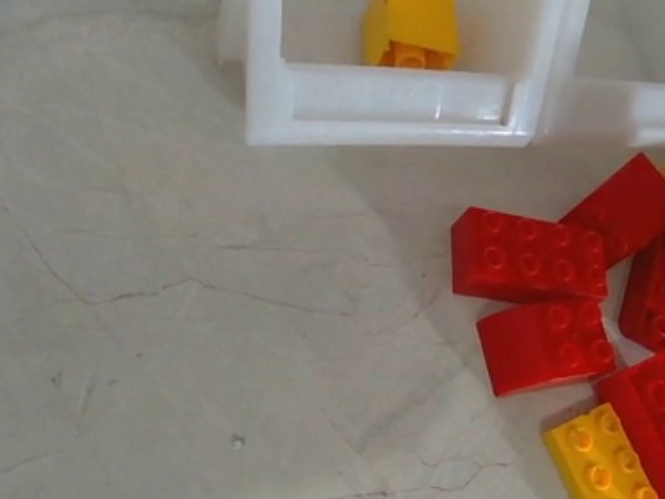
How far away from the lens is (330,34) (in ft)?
1.054

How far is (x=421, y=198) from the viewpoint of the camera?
0.985 ft

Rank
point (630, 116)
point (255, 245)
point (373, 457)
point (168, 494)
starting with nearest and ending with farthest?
point (168, 494) < point (373, 457) < point (255, 245) < point (630, 116)

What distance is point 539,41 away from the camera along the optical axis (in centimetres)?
27.2

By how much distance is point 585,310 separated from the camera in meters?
0.269

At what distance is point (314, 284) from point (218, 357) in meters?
0.046

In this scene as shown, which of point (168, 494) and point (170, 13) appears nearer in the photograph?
point (168, 494)

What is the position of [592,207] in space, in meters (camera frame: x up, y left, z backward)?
(0.018, -0.112, -0.292)

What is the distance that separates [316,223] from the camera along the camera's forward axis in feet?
0.923

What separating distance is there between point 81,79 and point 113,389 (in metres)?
0.120

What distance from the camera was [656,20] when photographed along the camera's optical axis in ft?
1.207

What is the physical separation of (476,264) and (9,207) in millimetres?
167

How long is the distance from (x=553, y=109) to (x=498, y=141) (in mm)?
26

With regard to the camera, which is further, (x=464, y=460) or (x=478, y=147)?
(x=478, y=147)

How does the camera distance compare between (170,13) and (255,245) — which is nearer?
(255,245)

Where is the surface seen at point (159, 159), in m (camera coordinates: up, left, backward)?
(0.033, 0.064, -0.275)

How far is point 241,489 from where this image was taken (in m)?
0.231

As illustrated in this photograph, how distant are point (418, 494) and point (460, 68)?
0.191 m

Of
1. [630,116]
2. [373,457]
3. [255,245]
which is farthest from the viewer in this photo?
[630,116]

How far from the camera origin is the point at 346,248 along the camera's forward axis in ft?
0.919

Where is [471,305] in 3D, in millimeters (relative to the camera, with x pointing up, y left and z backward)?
(-23, -58, -285)

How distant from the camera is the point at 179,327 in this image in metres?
0.249
